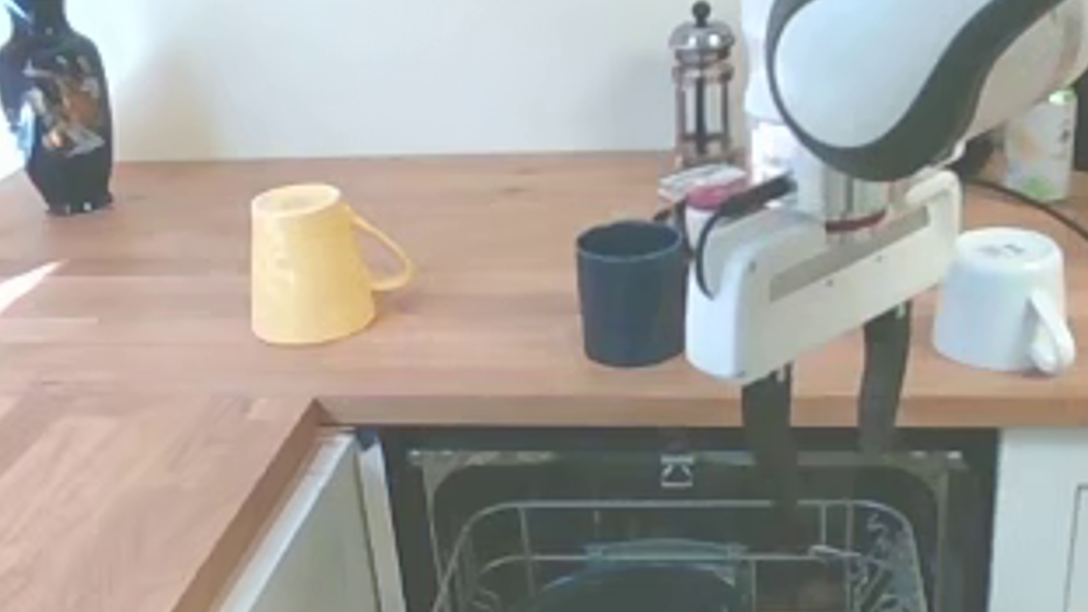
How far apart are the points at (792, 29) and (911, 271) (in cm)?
25.1
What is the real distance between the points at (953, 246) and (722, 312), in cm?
18.9
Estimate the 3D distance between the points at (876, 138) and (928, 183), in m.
0.205
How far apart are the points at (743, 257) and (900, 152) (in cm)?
13.3
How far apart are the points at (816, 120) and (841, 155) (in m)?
0.019
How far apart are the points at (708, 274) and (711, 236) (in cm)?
2.0
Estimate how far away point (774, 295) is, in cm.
72.3
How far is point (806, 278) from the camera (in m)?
0.741
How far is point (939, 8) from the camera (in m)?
0.550
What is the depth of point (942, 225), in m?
0.809
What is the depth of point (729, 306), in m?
0.706
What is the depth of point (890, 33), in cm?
56.2
